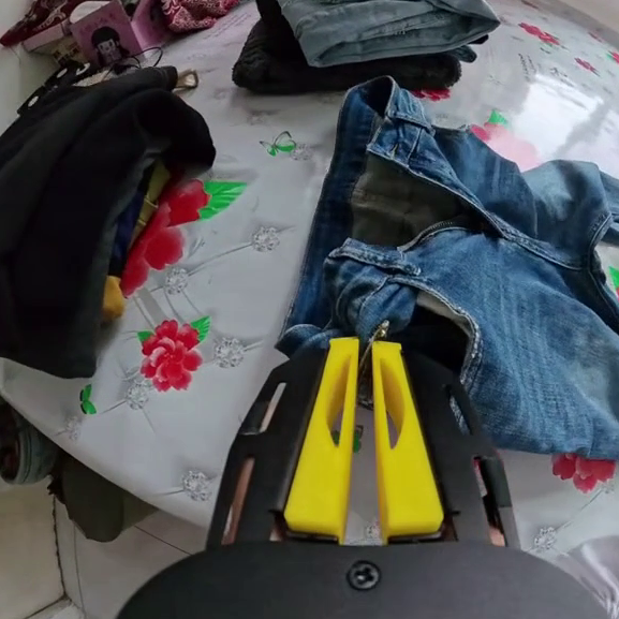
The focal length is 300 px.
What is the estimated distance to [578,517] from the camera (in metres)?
0.244

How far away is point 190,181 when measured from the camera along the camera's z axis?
1.631 feet

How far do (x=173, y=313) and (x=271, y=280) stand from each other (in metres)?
0.153

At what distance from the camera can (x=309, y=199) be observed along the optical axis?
45.7 centimetres

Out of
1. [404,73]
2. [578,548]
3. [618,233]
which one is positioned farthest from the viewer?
[404,73]

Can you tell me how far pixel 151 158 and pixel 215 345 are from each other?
290 millimetres

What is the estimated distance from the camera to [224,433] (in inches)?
14.12

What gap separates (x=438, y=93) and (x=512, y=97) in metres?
0.211

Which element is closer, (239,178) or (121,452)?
(121,452)

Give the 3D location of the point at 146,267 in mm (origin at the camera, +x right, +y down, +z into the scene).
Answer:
(-263, -70, 457)

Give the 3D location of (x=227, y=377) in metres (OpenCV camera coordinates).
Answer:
(-0.108, 0.085, 0.385)

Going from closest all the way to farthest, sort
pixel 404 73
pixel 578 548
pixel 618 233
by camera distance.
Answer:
pixel 578 548, pixel 618 233, pixel 404 73

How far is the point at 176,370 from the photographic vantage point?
0.396m

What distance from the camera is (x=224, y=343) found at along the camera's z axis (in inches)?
15.78

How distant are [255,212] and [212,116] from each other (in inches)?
11.72

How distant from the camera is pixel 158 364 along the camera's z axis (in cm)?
40.3

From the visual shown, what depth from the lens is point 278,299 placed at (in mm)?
411

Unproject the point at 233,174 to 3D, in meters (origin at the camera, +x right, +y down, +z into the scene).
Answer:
(-0.136, -0.229, 0.492)

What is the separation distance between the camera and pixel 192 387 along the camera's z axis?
38.5 cm

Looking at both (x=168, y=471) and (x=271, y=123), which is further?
(x=271, y=123)

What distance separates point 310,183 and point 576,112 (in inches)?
30.83

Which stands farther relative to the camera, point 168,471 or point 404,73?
point 404,73

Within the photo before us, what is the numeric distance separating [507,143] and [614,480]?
0.653 metres
